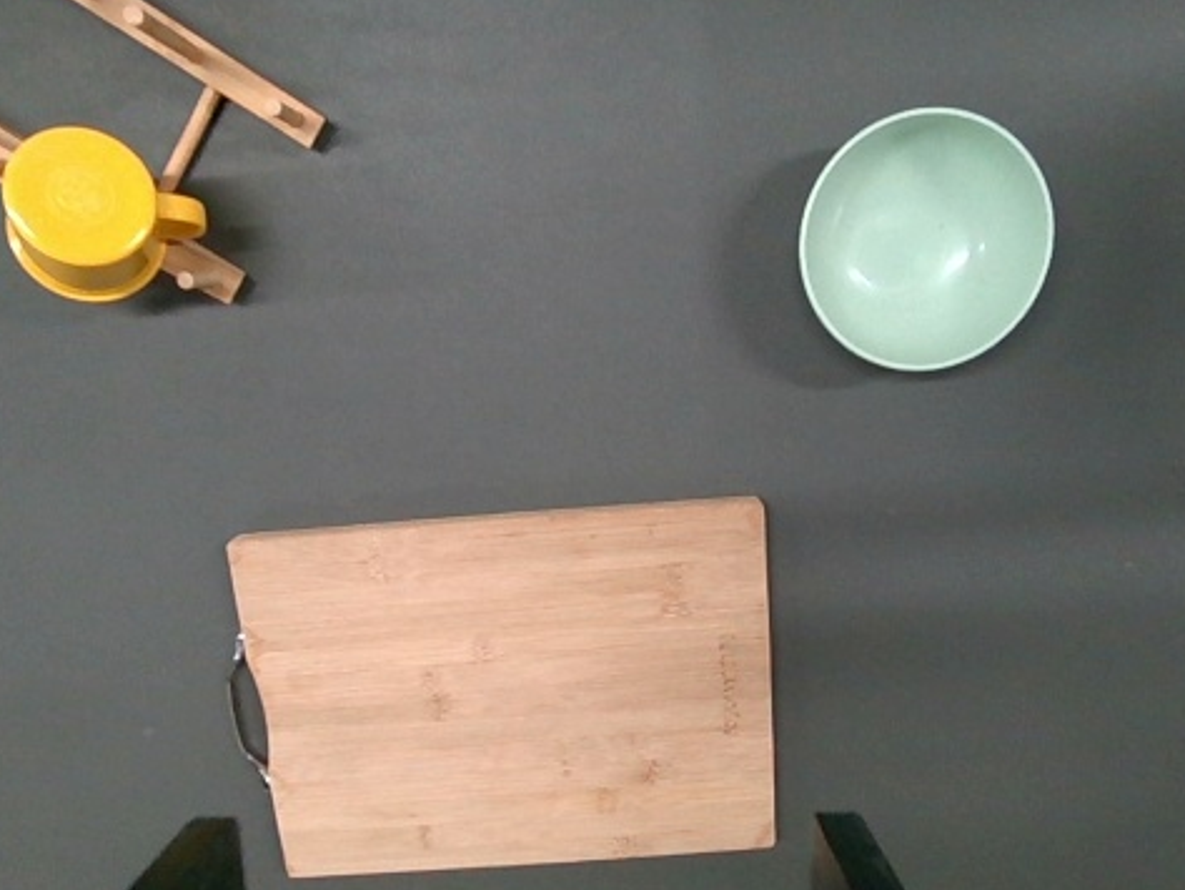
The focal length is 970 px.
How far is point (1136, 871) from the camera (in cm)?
65.6
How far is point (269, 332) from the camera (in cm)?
57.4
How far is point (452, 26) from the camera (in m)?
0.534
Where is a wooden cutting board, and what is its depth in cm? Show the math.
Location: (542, 685)
Endpoints: (264, 707), (769, 671)
Size in the image = sqrt((769 - 264)**2 + (707 - 671)**2) = 506 px
Actual size ~ 32.2 cm
Depth = focal length * actual size / size in the image = 970 * 32.2 / 506 = 61.7 cm
